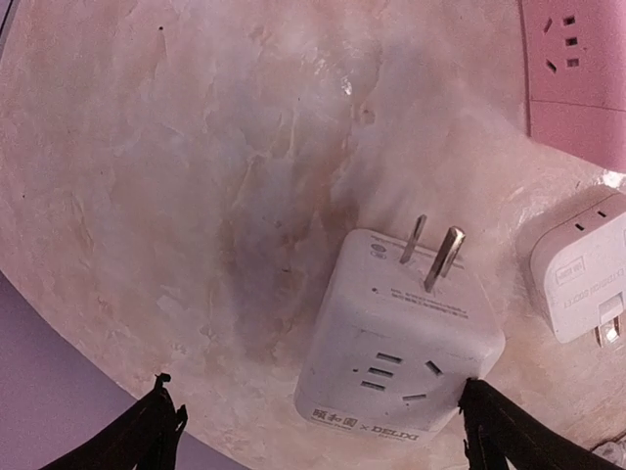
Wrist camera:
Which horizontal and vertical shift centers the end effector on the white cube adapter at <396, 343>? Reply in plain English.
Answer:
Shift 2.2 cm to the right and 2.0 cm up.
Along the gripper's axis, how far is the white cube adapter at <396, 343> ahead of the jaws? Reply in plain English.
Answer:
It's 0.6 cm.
